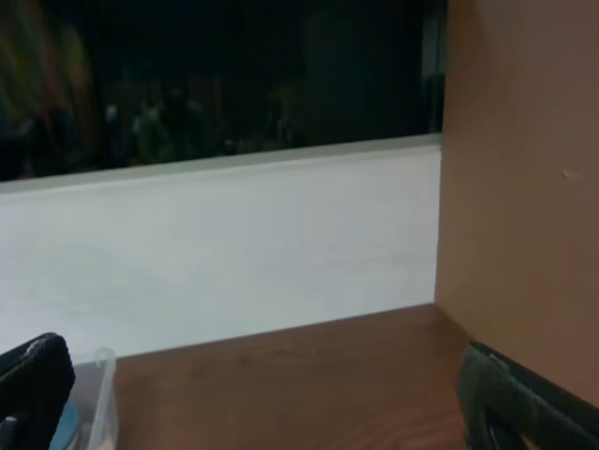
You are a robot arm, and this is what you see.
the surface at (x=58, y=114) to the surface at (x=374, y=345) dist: 83 cm.
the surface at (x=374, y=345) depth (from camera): 83 cm.
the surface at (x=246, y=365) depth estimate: 78 cm.
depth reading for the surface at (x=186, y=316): 82 cm.
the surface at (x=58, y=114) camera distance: 83 cm.
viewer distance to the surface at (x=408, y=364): 77 cm.
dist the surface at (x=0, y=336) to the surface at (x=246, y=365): 48 cm.
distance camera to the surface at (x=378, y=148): 83 cm.
